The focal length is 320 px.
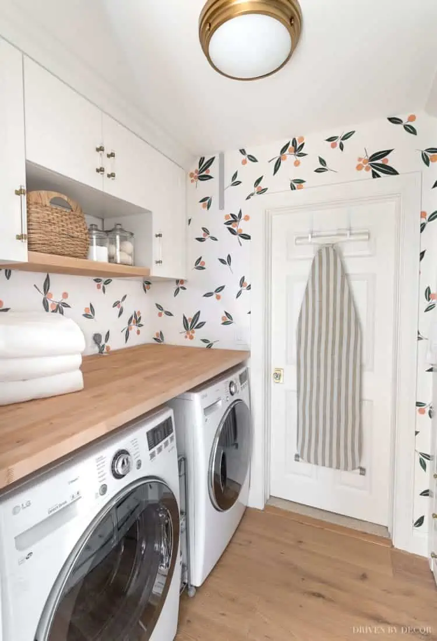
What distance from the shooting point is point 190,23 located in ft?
3.63

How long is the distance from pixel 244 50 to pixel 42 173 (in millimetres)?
859

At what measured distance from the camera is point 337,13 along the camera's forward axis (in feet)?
3.49

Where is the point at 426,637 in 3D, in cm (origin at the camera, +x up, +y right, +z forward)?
(-125, 82, 126)

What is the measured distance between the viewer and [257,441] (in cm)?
208

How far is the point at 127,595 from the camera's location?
40.2 inches

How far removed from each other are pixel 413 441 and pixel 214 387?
110 cm

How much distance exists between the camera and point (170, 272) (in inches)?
80.0

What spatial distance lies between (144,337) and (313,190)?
4.87ft

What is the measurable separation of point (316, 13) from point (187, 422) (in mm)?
1554

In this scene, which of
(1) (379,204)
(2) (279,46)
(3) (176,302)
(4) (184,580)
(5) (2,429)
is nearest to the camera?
(5) (2,429)

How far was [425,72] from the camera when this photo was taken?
1348 mm

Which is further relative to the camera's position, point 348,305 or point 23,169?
point 348,305

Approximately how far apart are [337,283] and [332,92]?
0.94m

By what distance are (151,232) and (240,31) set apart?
3.40 feet

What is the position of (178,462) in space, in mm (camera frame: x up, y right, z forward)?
(-601, -169, 1365)

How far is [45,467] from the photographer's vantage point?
2.58ft

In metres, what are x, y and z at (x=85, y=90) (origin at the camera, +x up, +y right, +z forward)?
(0.96, -0.55, 1.35)

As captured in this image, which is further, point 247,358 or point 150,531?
point 247,358

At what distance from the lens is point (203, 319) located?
2221mm

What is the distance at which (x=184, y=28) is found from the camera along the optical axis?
1128mm

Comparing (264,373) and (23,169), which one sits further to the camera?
(264,373)

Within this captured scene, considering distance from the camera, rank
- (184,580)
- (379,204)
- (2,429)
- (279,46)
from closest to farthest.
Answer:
(2,429)
(279,46)
(184,580)
(379,204)
